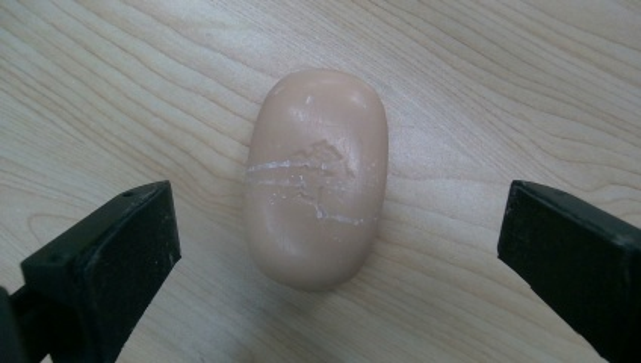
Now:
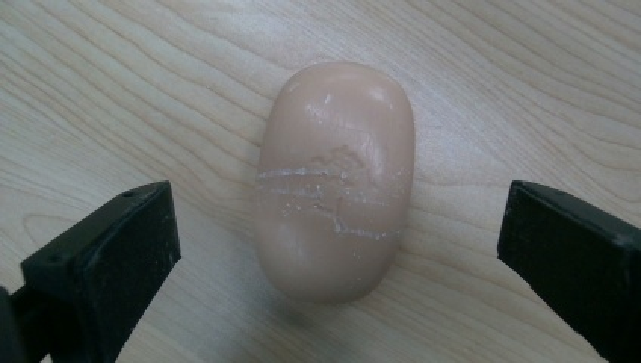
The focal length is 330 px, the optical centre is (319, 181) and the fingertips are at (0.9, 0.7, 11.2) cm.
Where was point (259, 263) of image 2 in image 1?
[249, 255]
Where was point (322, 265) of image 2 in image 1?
[306, 249]
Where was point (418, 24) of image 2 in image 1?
[389, 37]
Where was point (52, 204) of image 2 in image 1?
[56, 204]
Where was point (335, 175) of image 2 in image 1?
[316, 167]
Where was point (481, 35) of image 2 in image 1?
[445, 46]
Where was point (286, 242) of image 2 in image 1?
[273, 229]
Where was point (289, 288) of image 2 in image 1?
[276, 273]
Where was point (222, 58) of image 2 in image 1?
[216, 68]
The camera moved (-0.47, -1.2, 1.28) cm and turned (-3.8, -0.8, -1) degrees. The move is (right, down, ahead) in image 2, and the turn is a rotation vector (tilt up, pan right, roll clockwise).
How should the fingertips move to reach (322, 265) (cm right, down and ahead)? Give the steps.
Match in image 1: (306, 249)
Lens distortion: small
Without the rotation = (306, 249) rotated by (3.8, 0.8, 1) degrees = (310, 226)
Parallax in y = 226 - 265 = -39 px
Pixels from centre = 226 - 181 = 45 px
Depth = (focal length * move down - pixels from centre * move ahead) / parallax = (330 * (-1.2) - 45 * 1.28) / (-39) = (-396 - 57.6) / (-39) = -453.6 / (-39) = 11.6 cm
Right of the camera = (x - centre x) * depth / focal length = (322 - 319) * 11.6 / 330 = 0.1 cm
Down from the camera = (y - centre y) * depth / focal length = (265 - 181) * 11.6 / 330 = 3.0 cm
Offset = (right, down, depth) - fingertips = (0.1, 3.0, 11.6) - (0.9, 0.7, 11.2) = (-0.8, 2.3, 0.4) cm
If I closed now, would that point be between the fingertips? no
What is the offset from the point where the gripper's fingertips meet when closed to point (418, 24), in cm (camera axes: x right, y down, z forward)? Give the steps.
Match in image 1: (389, 37)
Lens distortion: small
Without the rotation = (389, 37) rotated by (3.8, 0.8, 1) degrees = (399, 11)
Parallax in x = 399 - 418 = -19 px
Pixels from centre = 399 - 319 = 80 px
Depth = (focal length * move right - pixels from centre * move ahead) / parallax = (330 * (-0.47) - 80 * 1.28) / (-19) = (-155.1 - 102.4) / (-19) = -257.5 / (-19) = 13.6 cm
Right of the camera = (x - centre x) * depth / focal length = (418 - 319) * 13.6 / 330 = 4.1 cm
Down from the camera = (y - centre y) * depth / focal length = (24 - 181) * 13.6 / 330 = -6.5 cm
Offset = (right, down, depth) - fingertips = (4.1, -6.5, 13.6) - (0.9, 0.7, 11.2) = (3.2, -7.2, 2.4) cm
If I closed now, would that point be between the fingertips? no
